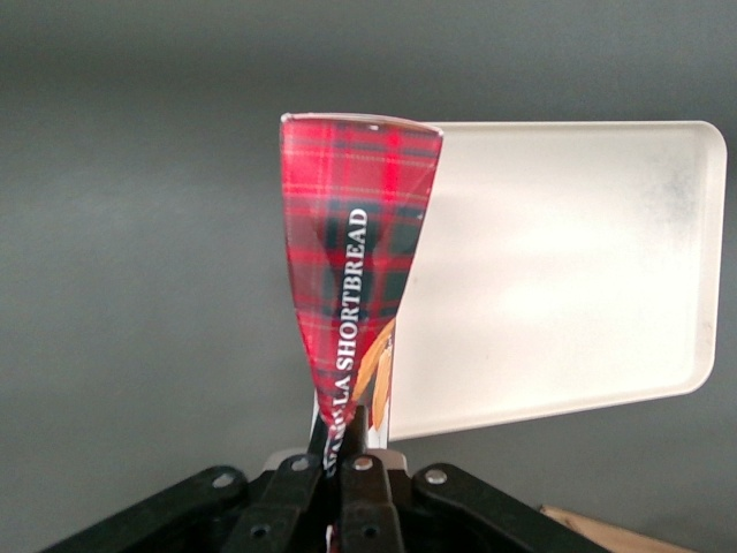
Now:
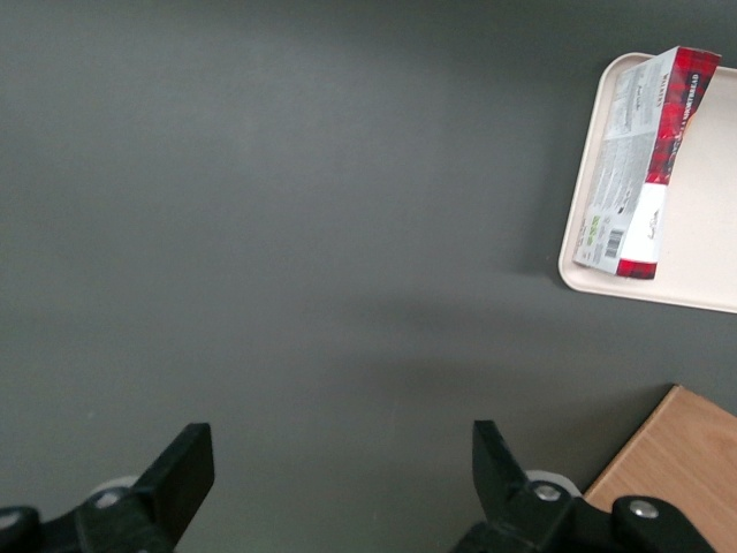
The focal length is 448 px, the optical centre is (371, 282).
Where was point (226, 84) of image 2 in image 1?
out of view
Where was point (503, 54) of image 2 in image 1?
[187, 153]
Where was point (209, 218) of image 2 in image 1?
out of view
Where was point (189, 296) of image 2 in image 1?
out of view
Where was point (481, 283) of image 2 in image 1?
[251, 460]
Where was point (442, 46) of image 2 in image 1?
[91, 159]
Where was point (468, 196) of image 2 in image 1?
[194, 352]
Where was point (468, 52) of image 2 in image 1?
[133, 160]
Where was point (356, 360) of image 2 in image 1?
out of view
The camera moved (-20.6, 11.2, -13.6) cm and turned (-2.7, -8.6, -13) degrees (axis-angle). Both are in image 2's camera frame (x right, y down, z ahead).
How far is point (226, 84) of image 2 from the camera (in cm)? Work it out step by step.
Same point in image 1: out of view, so can't triangulate
Estimated depth: about 48.8 cm
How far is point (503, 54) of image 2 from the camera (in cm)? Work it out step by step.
Same point in image 1: (187, 153)
Lens distortion: small
Without the rotation = (187, 153) rotated by (2.7, 8.6, 13) degrees = (293, 106)
Parallax in x = 293 - 503 = -210 px
Pixels from centre = 293 - 371 = -78 px
Depth = (focal length * move right - pixels from centre * move ahead) / parallax = (448 * (-20.6) - (-78) * (-13.6)) / (-210) = (-9228.8 - 1060.8) / (-210) = -10289.6 / (-210) = 49.0 cm
